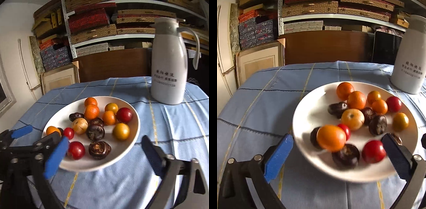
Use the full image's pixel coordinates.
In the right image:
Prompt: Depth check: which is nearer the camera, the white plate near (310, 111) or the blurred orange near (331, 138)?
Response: The blurred orange is closer to the camera.

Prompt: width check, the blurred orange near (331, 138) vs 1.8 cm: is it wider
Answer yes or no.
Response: Yes.

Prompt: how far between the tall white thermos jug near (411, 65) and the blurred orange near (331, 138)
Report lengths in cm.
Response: Roughly 35.4 cm in a straight line.

